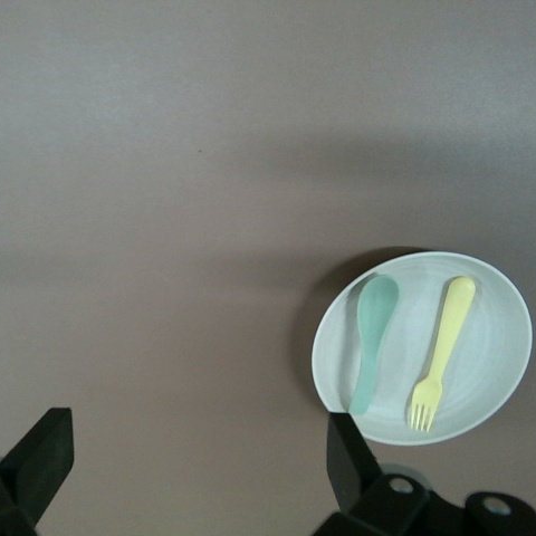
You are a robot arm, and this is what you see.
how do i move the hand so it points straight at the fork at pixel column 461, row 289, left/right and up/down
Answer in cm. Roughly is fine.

22 centimetres right / 3 centimetres up.

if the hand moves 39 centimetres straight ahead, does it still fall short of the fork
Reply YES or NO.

NO.

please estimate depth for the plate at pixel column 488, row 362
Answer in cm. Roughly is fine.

42 centimetres.

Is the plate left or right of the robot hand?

Right.

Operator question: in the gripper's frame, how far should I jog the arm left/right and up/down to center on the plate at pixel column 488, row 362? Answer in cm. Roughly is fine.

27 centimetres right / 5 centimetres down.

